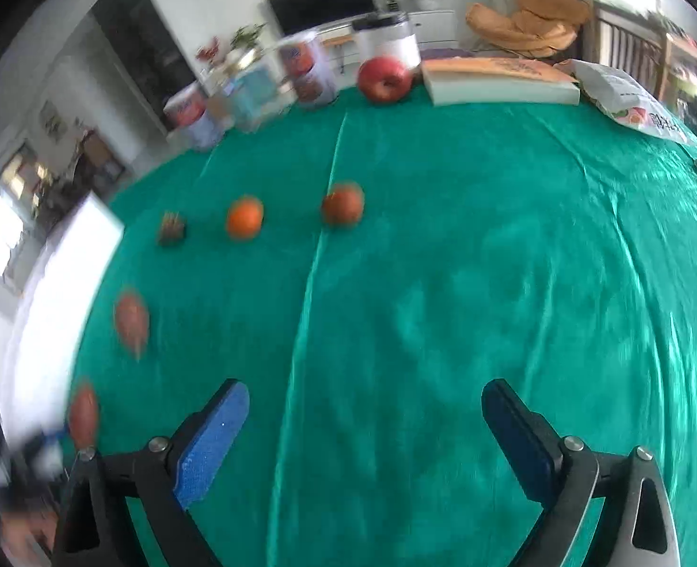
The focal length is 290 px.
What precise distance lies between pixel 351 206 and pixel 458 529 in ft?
0.694

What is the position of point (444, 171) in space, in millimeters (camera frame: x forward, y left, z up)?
(223, -79, 94)

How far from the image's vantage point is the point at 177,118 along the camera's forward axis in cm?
36.9

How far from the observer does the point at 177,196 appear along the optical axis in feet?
1.210

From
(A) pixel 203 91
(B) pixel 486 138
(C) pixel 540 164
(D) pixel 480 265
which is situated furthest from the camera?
(A) pixel 203 91

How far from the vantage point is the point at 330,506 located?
12.1 cm

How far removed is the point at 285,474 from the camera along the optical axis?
0.137m

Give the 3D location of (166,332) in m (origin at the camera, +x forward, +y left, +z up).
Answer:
(0.226, 0.166, -0.042)

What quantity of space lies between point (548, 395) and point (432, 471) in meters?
0.072

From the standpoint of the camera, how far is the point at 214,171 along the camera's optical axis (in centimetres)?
36.3

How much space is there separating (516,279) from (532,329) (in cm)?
3.3

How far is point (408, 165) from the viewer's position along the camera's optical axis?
240 mm

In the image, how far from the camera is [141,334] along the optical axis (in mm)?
211

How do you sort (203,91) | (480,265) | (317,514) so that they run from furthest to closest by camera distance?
(203,91) > (480,265) > (317,514)

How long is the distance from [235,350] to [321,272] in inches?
3.23

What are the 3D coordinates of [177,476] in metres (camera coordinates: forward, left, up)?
(0.054, 0.046, -0.049)

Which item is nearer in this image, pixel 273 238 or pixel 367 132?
pixel 273 238

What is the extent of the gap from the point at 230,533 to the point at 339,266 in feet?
0.646

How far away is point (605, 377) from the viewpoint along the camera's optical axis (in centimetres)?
10.7

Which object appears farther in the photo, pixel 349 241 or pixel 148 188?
pixel 148 188

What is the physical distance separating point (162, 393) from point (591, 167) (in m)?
0.424

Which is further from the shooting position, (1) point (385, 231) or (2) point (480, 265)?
(1) point (385, 231)

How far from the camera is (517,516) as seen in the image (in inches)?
3.52
